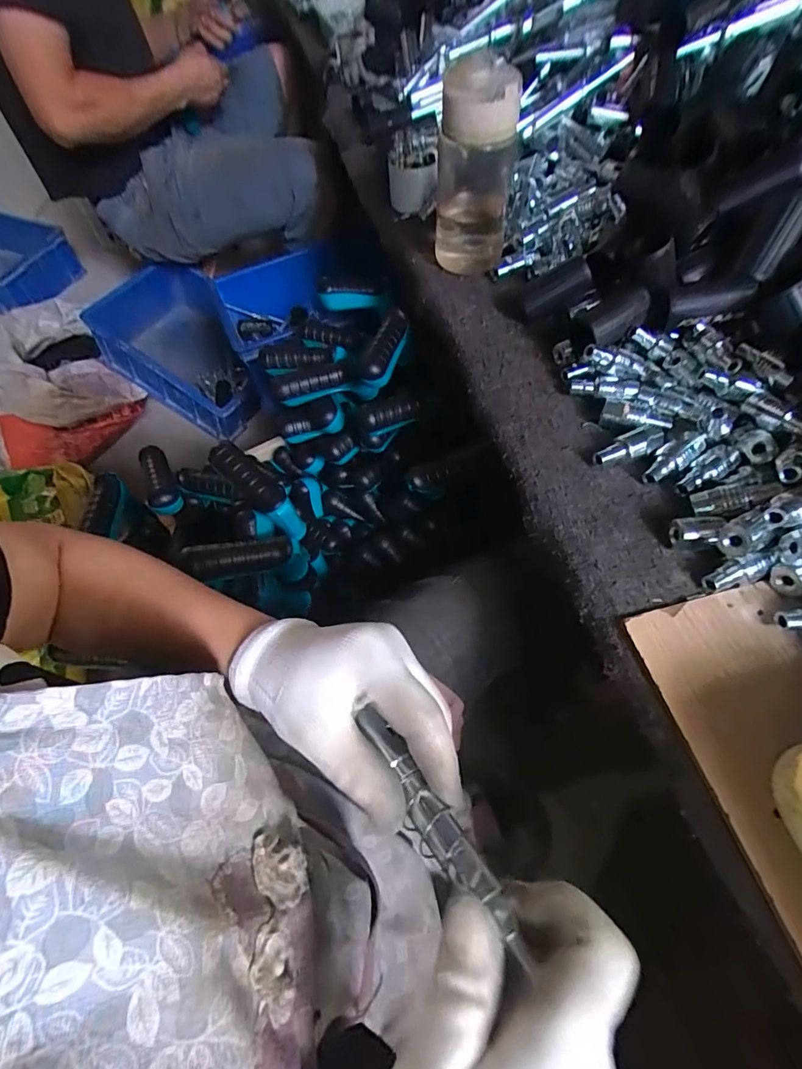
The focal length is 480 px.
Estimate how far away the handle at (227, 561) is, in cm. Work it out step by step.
Opposite edges: (176, 565), (293, 552)
True span ≈ 11.5 cm
Span in the image = sqrt((293 - 176)^2 + (565 - 552)^2) = 118 px
Distance from the camera = focal length * true span / span in the image = 480 * 11.5 / 118 = 46.8 cm
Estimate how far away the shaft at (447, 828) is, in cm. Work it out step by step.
Opposite edges: (358, 708), (532, 970)
True span ≈ 14.3 cm
Span in the image = sqrt((532 - 358)^2 + (970 - 708)^2) = 315 px
Distance from the camera = focal length * true span / span in the image = 480 * 14.3 / 315 = 21.8 cm
